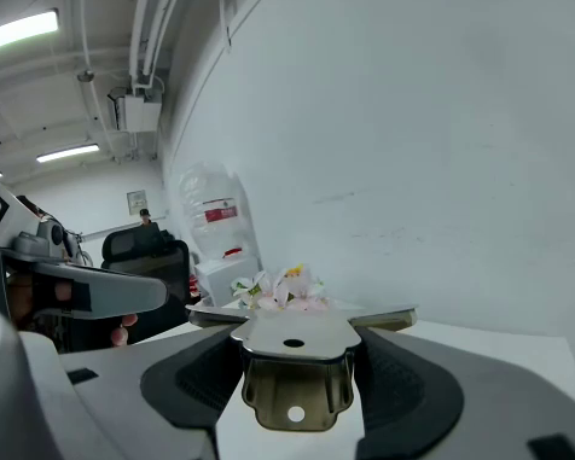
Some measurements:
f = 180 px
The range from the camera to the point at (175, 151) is 2211mm.
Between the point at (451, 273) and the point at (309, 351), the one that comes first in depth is the point at (309, 351).
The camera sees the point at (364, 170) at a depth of 435mm.
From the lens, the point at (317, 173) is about 552mm away.
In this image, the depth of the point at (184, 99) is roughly 1639mm.
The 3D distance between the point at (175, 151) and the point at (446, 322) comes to 2989mm.
